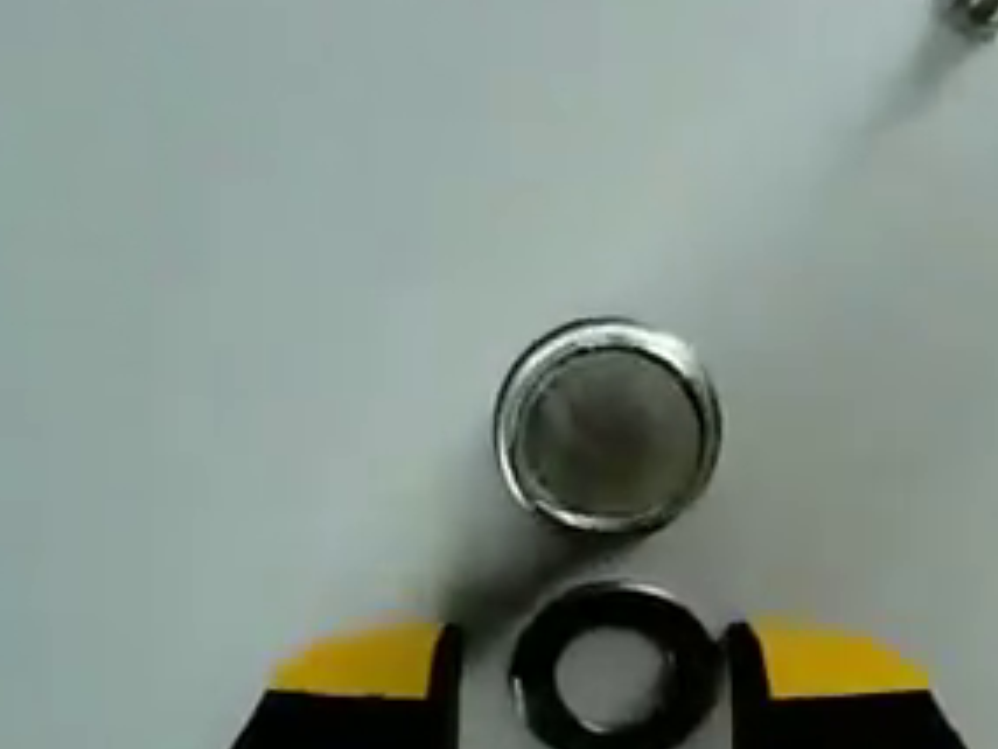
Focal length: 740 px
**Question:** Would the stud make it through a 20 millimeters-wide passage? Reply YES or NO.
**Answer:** NO

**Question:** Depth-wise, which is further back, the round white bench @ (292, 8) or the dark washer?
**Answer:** round white bench

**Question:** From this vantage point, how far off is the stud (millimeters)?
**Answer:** 131

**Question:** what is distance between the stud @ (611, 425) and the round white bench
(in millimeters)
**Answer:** 115

